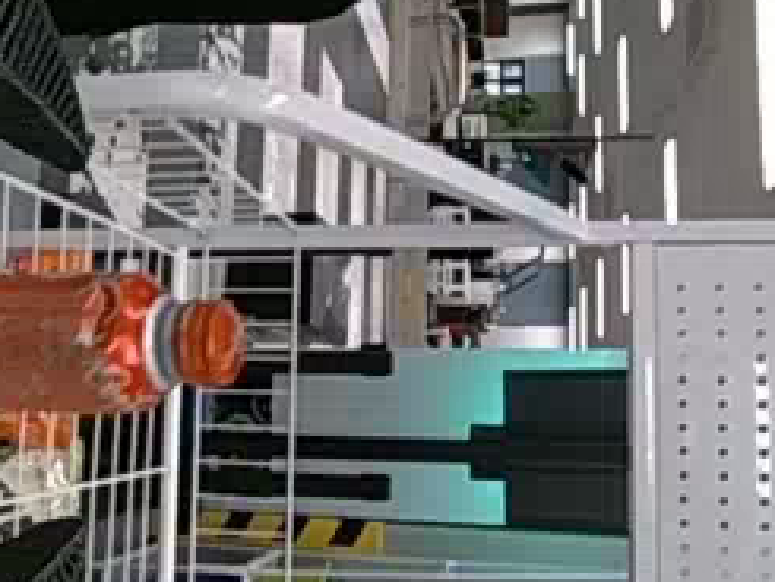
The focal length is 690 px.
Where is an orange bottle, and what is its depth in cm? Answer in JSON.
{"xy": [52, 343], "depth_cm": 28.3}
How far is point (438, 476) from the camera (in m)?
2.097
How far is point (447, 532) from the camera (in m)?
2.126
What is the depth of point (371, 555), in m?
2.051
